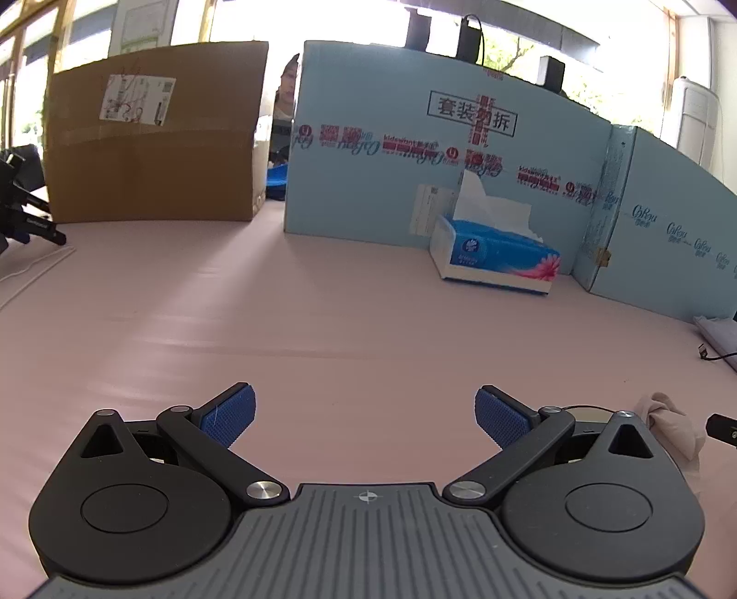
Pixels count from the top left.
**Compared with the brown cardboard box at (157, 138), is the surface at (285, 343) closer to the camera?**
yes

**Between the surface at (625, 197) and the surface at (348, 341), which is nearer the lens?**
the surface at (348, 341)

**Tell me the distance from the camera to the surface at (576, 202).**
18.1 in

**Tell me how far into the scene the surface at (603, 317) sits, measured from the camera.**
16.0 in

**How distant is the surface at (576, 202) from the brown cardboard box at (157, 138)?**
26.1 in

